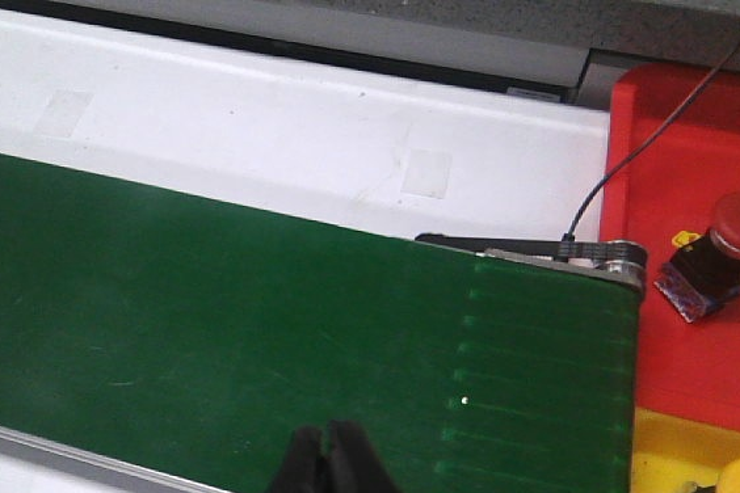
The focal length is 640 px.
Operator: If I widen the canvas only on the side where the red-capped button @ x=710, y=262 lies relative to the gripper, do I extend the right or left edge?
Robot: Right
Operator: If the gripper's shell got scuffed by the red-capped button @ x=710, y=262, which side, left or right in the camera's view, would the scuff least likely be on?
Robot: Left
Operator: Suppose the planner mirrors the frame horizontally. Which side, right or left, holds the red tray @ x=682, y=146?
Robot: Left
